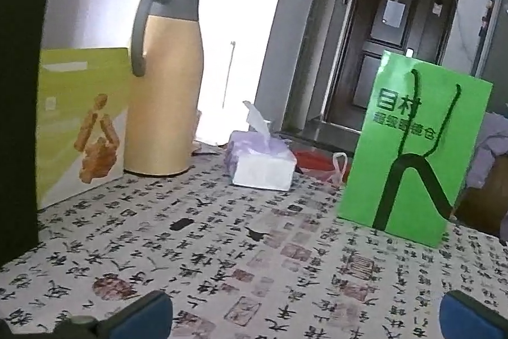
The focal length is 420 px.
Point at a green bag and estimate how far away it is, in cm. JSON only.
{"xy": [416, 147], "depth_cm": 64.6}
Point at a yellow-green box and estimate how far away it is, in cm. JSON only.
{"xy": [82, 120], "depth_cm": 51.1}
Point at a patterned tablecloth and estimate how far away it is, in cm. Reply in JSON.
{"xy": [301, 254], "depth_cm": 56.2}
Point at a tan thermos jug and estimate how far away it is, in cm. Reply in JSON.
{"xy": [162, 80], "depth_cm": 61.7}
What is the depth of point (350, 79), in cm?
510.2
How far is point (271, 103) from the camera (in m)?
3.473
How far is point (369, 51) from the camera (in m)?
4.976
